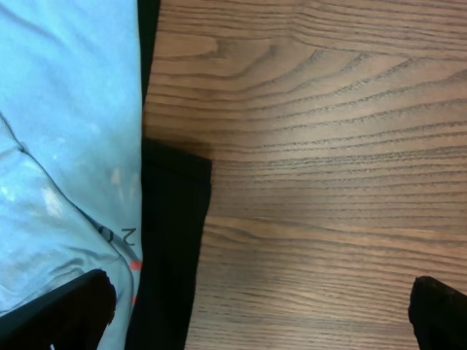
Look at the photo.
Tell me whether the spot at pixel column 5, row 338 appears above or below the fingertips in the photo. below
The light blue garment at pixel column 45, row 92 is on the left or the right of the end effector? left
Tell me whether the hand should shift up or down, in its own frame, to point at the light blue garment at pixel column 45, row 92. up
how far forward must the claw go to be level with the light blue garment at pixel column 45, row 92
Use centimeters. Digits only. 13.3
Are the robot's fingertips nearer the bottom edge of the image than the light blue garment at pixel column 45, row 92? yes
